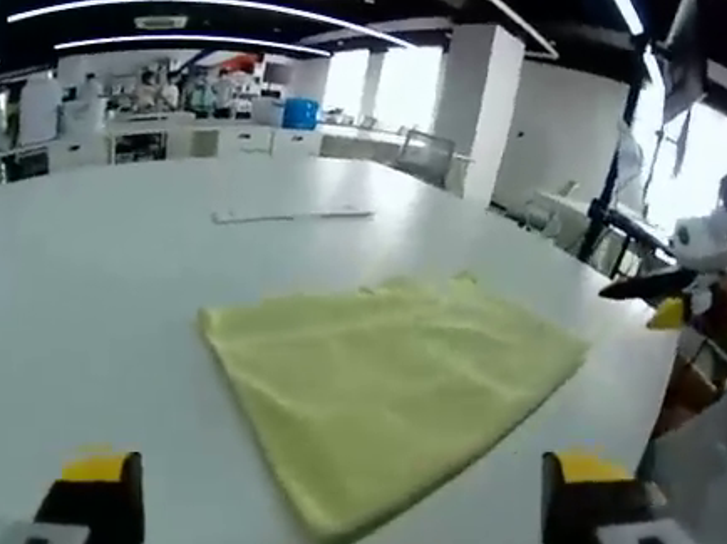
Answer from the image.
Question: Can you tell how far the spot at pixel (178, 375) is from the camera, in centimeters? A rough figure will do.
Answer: Looks like 22 centimeters.

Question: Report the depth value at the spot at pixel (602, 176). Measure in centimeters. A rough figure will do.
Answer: It's roughly 394 centimeters from the lens.

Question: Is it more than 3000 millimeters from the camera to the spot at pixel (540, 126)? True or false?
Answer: True

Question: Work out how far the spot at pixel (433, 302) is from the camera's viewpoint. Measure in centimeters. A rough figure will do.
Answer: 39 centimeters or so.

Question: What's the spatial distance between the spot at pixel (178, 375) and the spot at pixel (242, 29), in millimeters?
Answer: Straight line: 7647 millimeters.

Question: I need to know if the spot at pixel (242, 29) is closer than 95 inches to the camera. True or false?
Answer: False

